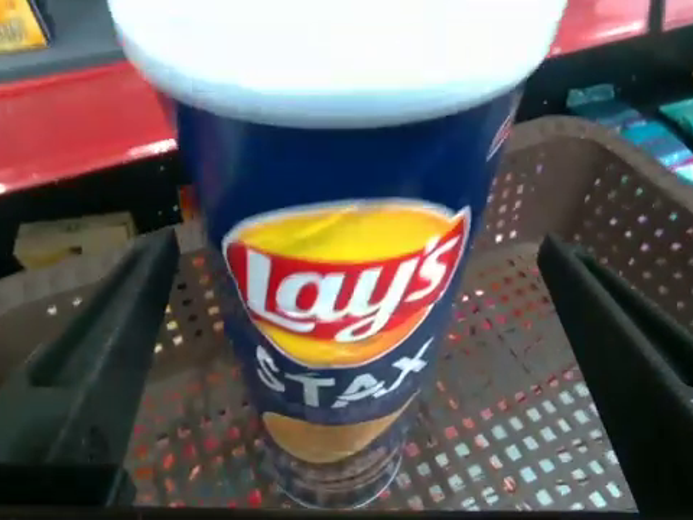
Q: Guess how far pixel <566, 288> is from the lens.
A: From where the picture was taken, pixel <566, 288> is about 4.2 inches away.
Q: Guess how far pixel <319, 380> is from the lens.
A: From where the picture was taken, pixel <319, 380> is about 4.2 inches away.
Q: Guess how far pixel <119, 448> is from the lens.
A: From where the picture was taken, pixel <119, 448> is about 3.2 inches away.
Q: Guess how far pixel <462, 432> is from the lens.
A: From where the picture was taken, pixel <462, 432> is about 9.8 inches away.
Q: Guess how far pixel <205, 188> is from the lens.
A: From where the picture was taken, pixel <205, 188> is about 2.9 inches away.
